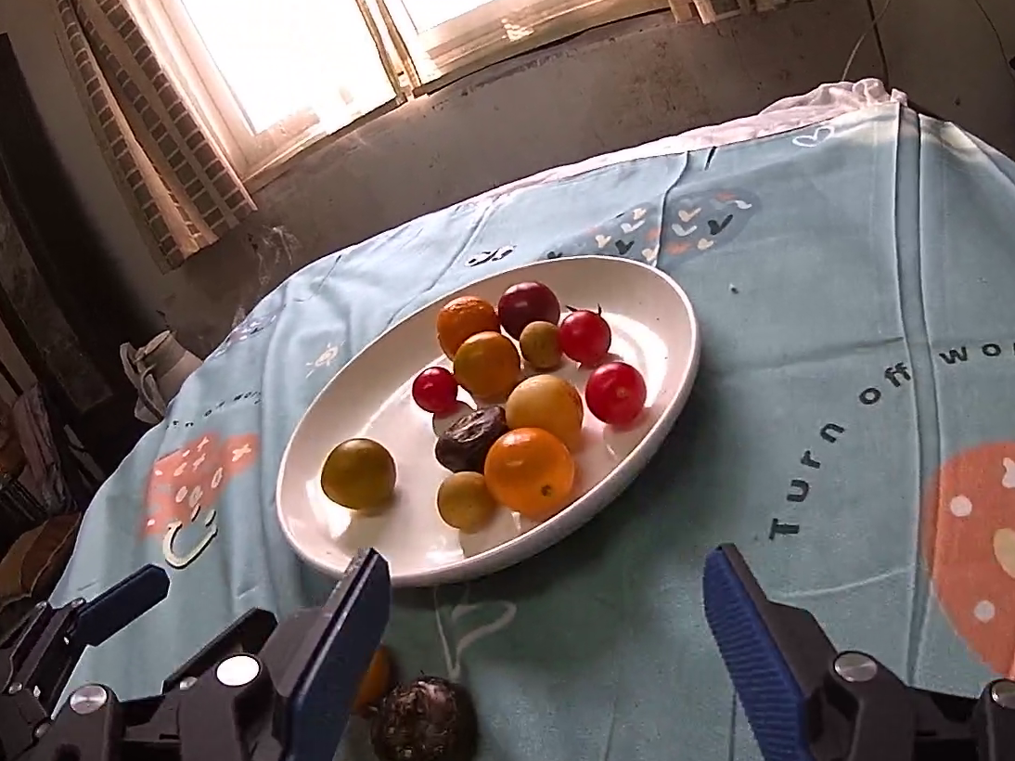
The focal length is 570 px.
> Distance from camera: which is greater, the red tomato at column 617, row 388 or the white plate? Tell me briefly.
The white plate is the more distant one.
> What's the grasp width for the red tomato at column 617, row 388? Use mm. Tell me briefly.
I'd estimate 29 mm.
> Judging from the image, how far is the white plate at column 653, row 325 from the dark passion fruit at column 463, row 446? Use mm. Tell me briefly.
That's roughly 127 mm.
